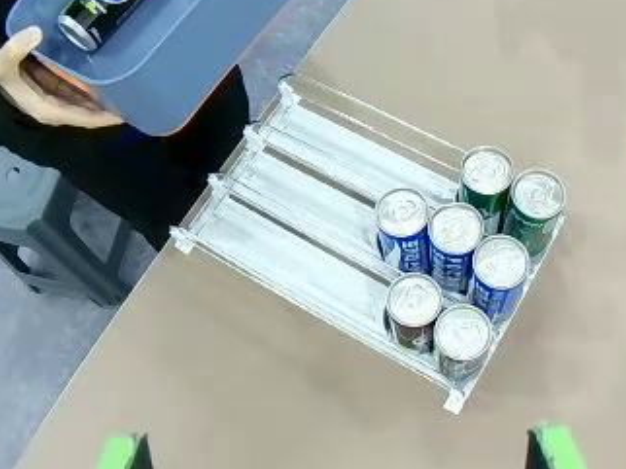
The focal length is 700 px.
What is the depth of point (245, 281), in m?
0.790
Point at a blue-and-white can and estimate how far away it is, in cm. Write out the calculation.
Position in the image: (401, 209)
Edge pixels: (378, 232), (427, 230)
Size in the image = sqrt((427 - 378)^2 + (232 - 230)^2) = 49 px
True size ≈ 4.5 cm
Depth = focal length * true size / size in the image = 700 * 4.5 / 49 = 64.3 cm
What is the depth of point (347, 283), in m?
0.770
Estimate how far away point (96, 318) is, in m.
1.762
